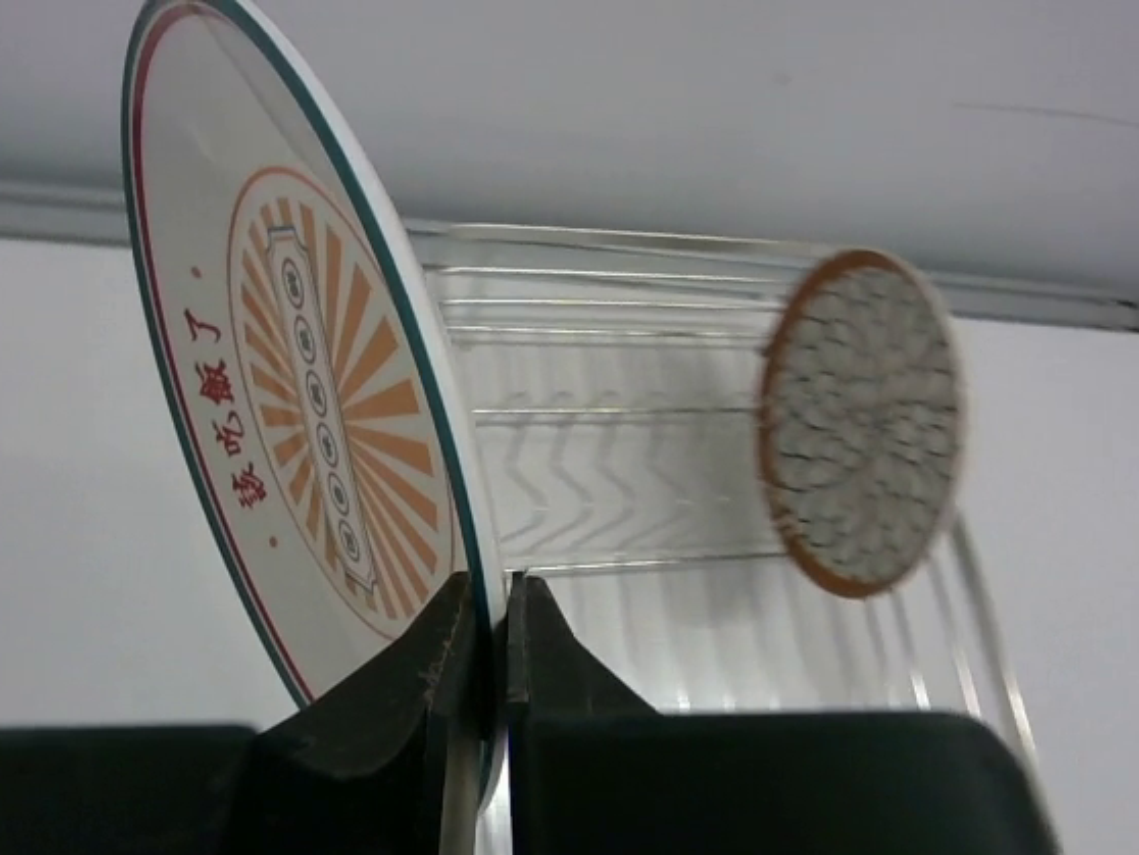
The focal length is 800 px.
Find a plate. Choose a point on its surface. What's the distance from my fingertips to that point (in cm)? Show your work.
Where the fingertips would meet: pixel (496, 590), depth: about 14.9 cm
Plate: pixel (862, 392), depth: about 44.4 cm
Forward = object depth - fingertip depth = 44.4 - 14.9 = 29.5 cm
Right of the fingertips: about 19.0 cm
Down from the fingertips: about -7.3 cm
Distance = sqrt(forward^2 + right^2 + down^2) = sqrt(29.5^2 + 19.0^2 + (-7.3)^2) = 35.8 cm
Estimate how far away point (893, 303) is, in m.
0.418
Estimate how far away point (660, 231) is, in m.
0.658
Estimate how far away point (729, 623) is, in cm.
53.3
